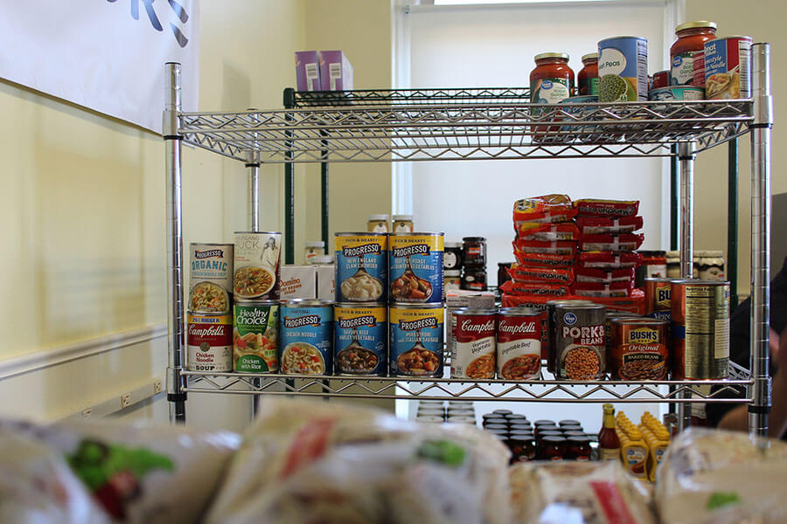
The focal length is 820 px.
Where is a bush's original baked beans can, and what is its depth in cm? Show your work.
Pixel: (700, 329)
Endpoints: (699, 280), (700, 379)
Apparent span = √((700 − 699)² + (379 − 280)²) = 99 px
Real span ≈ 15.8 cm
Depth = focal length × real span ÷ apparent span = 820 × 15.8 ÷ 99 = 130.9 cm
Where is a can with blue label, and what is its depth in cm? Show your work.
Pixel: (416, 340)
Endpoints: (416, 375), (417, 304)
Apparent span = √((417 − 416)² + (375 − 304)²) = 71 px
Real span ≈ 11.8 cm
Depth = focal length × real span ÷ apparent span = 820 × 11.8 ÷ 71 = 136.3 cm
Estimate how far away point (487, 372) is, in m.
1.346
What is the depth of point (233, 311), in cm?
138.9
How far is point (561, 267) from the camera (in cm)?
168.6
